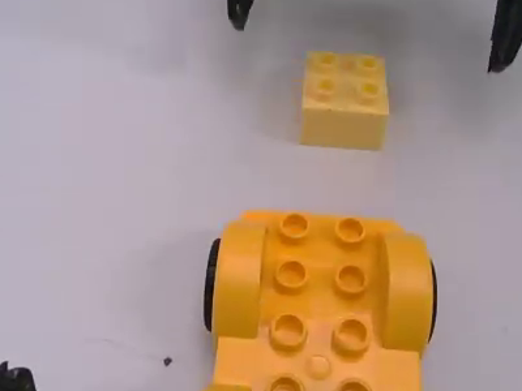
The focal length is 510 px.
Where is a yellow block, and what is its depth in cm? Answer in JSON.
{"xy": [343, 90], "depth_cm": 19.4}
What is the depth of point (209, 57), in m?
0.23
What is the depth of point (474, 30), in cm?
25.8
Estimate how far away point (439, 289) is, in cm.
16.5
